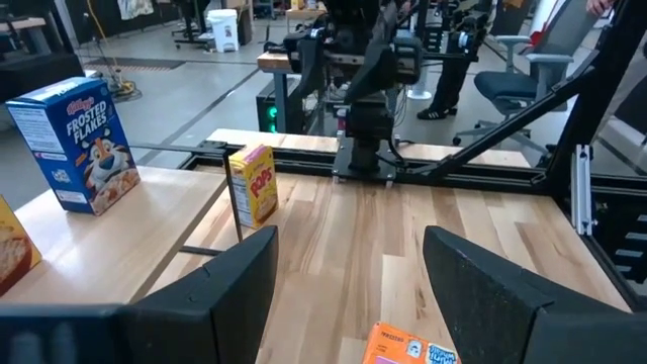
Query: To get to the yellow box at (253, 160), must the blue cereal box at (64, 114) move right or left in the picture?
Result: right
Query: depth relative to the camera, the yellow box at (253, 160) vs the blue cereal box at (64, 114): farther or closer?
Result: farther
